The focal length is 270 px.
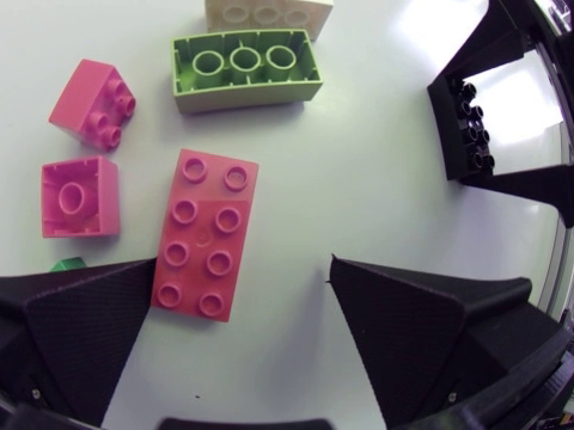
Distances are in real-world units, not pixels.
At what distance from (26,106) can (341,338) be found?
21.5cm

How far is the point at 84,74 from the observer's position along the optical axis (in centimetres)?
7.4

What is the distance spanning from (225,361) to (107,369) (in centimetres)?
6.4

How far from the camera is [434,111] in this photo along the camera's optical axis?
0.148 meters

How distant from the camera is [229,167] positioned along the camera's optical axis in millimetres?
95

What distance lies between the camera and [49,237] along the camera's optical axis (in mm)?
76

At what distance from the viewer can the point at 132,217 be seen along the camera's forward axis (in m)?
0.106

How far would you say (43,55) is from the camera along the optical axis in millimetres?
92

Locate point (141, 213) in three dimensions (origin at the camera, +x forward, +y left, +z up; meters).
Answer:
(0.107, 0.063, 0.000)

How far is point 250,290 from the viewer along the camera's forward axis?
0.117 meters

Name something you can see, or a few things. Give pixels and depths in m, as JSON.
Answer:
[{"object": "large lime brick", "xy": [246, 69], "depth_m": 0.099}, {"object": "large black brick", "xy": [468, 117], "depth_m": 0.128}, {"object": "large red-pink eight-stud brick", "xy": [202, 234], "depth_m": 0.093}, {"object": "white brick", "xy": [268, 12], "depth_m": 0.106}]

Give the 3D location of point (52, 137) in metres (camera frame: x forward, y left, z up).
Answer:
(0.096, 0.118, 0.038)

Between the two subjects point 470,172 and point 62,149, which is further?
point 470,172

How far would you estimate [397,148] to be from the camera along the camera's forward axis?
13.9 centimetres

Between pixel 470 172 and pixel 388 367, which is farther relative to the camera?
pixel 470 172

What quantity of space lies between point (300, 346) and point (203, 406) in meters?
0.060

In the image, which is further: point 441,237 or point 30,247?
point 441,237

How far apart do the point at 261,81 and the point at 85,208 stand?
0.093 m
